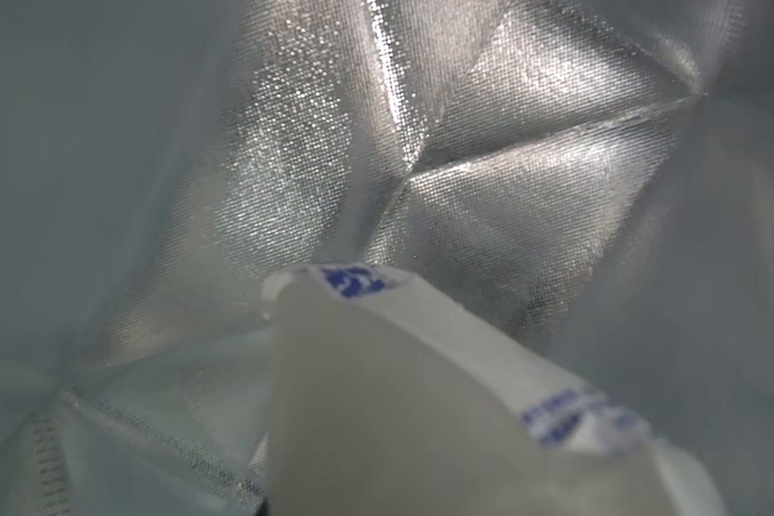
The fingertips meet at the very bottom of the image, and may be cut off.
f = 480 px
1. Can you tell me how I should move the hand, sideways, vertically and forward or back, to get to the soft whitish ice pack at [523, 483]?
(A) 0.02 m right / 0.02 m up / 0.02 m back
(B) 0.02 m right / 0.02 m down / 0.02 m back
(A) 0.02 m right / 0.02 m up / 0.02 m back
